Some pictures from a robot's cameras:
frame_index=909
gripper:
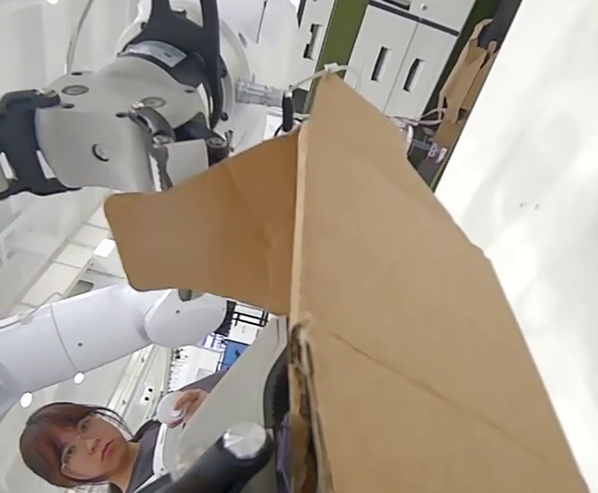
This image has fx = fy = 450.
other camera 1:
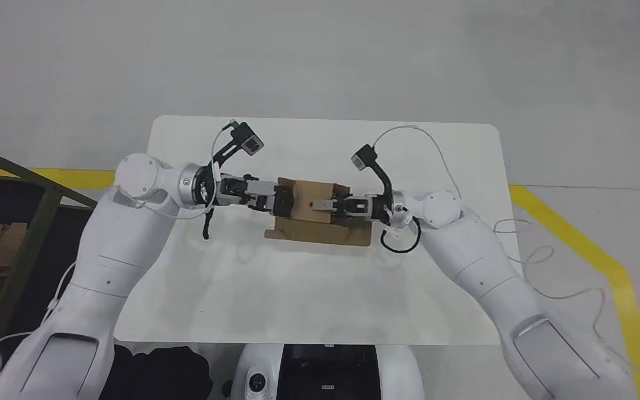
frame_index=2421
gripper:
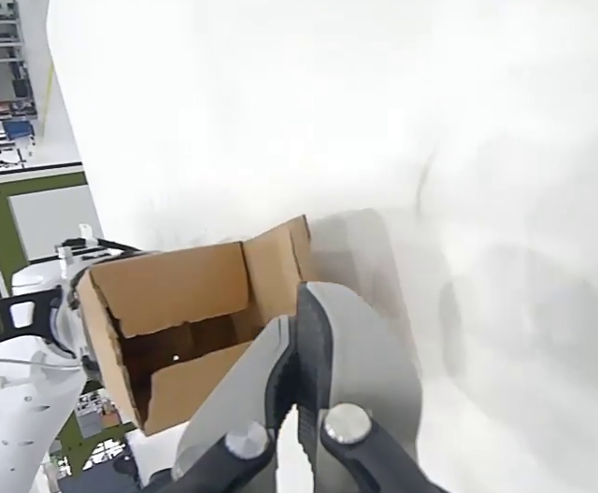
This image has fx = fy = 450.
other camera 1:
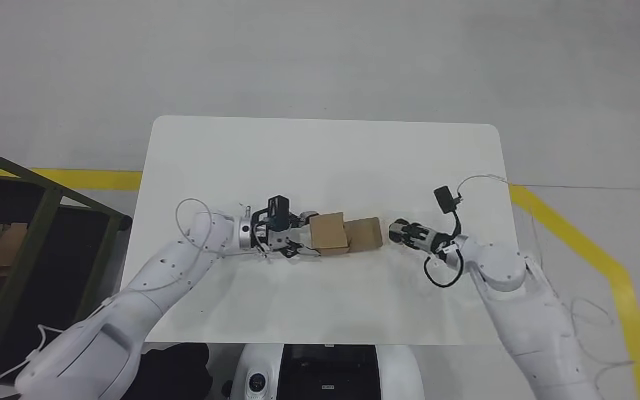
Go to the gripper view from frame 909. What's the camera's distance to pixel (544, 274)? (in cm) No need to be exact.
about 31 centimeters
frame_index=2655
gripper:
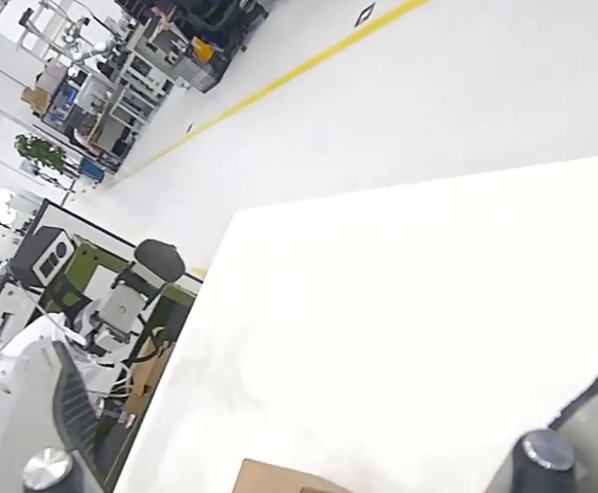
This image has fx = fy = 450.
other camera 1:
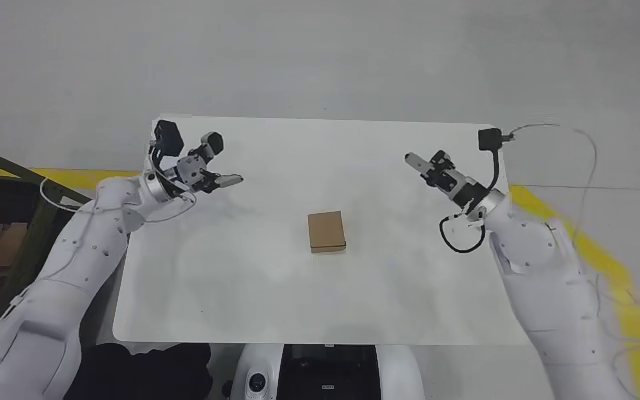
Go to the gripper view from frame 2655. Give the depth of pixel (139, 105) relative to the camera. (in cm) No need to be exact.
about 534 centimeters
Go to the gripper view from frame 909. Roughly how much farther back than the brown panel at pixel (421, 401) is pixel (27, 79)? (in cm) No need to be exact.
about 505 centimeters
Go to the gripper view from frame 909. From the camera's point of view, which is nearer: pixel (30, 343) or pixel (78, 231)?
pixel (30, 343)
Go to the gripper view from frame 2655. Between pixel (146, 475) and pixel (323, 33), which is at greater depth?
pixel (323, 33)
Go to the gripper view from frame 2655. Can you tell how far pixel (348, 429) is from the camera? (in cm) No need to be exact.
about 39 centimeters
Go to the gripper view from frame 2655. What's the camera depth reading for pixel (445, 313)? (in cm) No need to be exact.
about 36 centimeters
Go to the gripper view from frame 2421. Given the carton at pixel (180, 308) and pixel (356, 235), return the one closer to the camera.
pixel (356, 235)
